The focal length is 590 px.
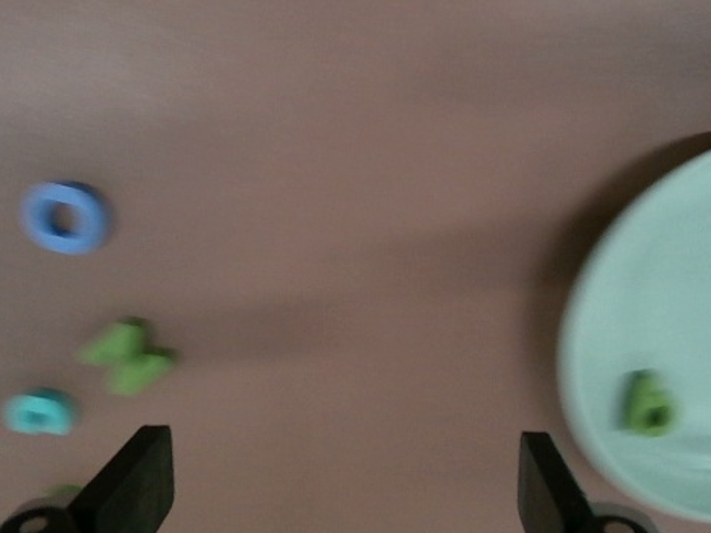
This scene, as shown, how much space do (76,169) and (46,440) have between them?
0.145 metres

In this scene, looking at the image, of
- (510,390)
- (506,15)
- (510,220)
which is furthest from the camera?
(510,390)

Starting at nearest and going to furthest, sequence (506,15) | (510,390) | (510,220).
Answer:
(506,15) < (510,220) < (510,390)

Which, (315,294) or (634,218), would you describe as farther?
(315,294)

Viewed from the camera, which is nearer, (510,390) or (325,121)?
(325,121)

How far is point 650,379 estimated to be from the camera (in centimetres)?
28.1

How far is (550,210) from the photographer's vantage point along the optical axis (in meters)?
0.266

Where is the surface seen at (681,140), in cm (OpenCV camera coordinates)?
(14.6, -5.6, 25.3)

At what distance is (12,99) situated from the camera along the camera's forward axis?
25.9 centimetres

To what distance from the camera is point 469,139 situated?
0.257 metres

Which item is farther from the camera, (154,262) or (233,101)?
(154,262)

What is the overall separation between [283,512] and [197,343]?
0.106 metres

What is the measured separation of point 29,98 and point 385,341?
0.636ft

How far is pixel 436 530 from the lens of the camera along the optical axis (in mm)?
325

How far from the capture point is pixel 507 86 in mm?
249

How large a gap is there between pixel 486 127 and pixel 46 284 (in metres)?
0.218

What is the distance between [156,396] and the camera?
0.304 m

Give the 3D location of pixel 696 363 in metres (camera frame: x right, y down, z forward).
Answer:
(0.167, 0.047, 0.281)

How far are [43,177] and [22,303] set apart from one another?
2.54 inches

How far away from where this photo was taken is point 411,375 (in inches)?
11.64

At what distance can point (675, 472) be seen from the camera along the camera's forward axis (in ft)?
0.968

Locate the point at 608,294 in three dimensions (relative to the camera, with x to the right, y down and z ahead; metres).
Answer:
(0.118, 0.013, 0.270)

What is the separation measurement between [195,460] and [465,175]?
20.1cm
